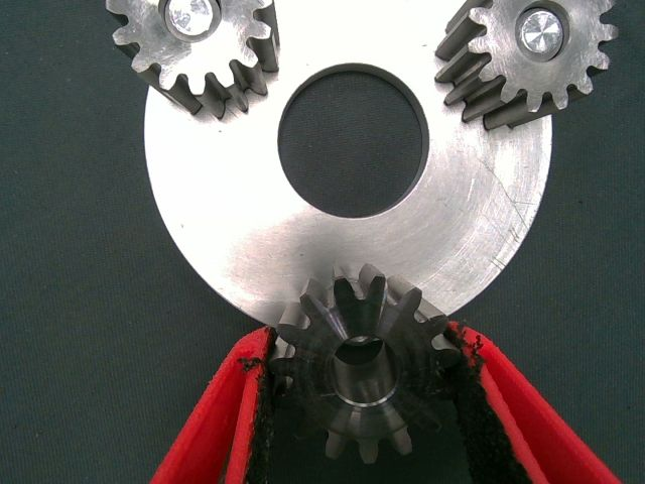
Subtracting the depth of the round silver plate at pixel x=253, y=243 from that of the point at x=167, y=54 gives -3.1 cm.
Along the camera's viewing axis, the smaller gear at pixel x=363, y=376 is 8.9 cm out.
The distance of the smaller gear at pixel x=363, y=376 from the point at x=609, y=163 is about 13.0 cm.
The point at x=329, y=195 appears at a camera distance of 14.0 cm.
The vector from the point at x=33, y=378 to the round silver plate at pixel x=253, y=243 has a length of 9.5 cm.
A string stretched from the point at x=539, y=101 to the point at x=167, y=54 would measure 10.4 cm.
